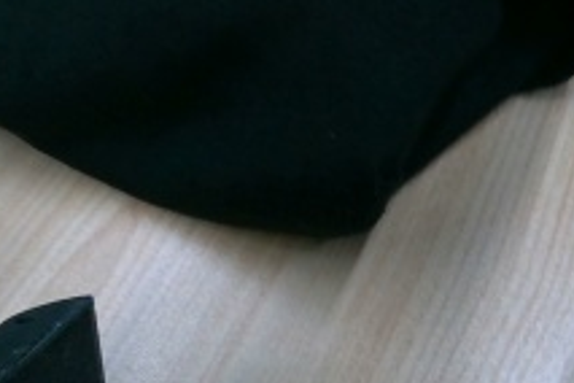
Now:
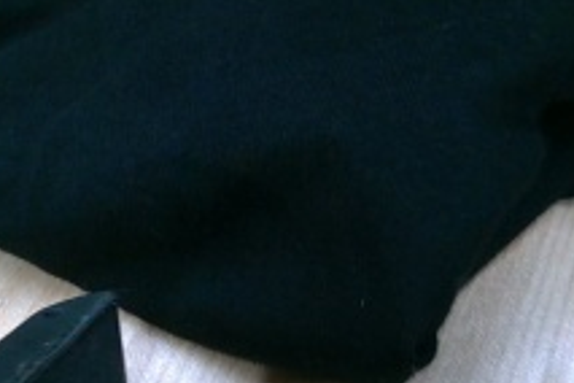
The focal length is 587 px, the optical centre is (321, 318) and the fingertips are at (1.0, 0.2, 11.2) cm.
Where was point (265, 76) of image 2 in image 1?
out of view
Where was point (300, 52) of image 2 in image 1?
out of view
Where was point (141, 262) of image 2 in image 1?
[126, 134]
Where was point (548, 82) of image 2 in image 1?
out of view
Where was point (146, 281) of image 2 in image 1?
[132, 148]
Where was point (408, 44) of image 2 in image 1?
out of view
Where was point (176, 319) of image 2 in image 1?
[159, 190]
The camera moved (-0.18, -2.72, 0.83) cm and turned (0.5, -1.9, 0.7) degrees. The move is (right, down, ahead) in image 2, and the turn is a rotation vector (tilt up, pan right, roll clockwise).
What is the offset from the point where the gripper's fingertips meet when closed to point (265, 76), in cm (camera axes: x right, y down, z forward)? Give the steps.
Same point in image 1: out of view, so can't triangulate
Estimated depth ~ 11.8 cm
Right of the camera = (x - centre x) * depth / focal length = (265 - 321) * 11.8 / 587 = -1.1 cm
Down from the camera = (y - centre y) * depth / focal length = (76 - 318) * 11.8 / 587 = -4.9 cm
Offset = (right, down, depth) - fingertips = (-1.1, -4.9, 11.8) - (1.0, 0.2, 11.2) = (-2.1, -5.1, 0.6) cm
Between the fingers? no
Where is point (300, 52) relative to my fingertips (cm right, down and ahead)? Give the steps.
Same point in image 1: out of view, so can't triangulate
Estimated depth ~ 12.0 cm
Right of the camera = (x - centre x) * depth / focal length = (300 - 321) * 12.0 / 587 = -0.4 cm
Down from the camera = (y - centre y) * depth / focal length = (52 - 318) * 12.0 / 587 = -5.4 cm
Offset = (right, down, depth) - fingertips = (-0.4, -5.4, 12.0) - (1.0, 0.2, 11.2) = (-1.4, -5.6, 0.8) cm
Between the fingers? no
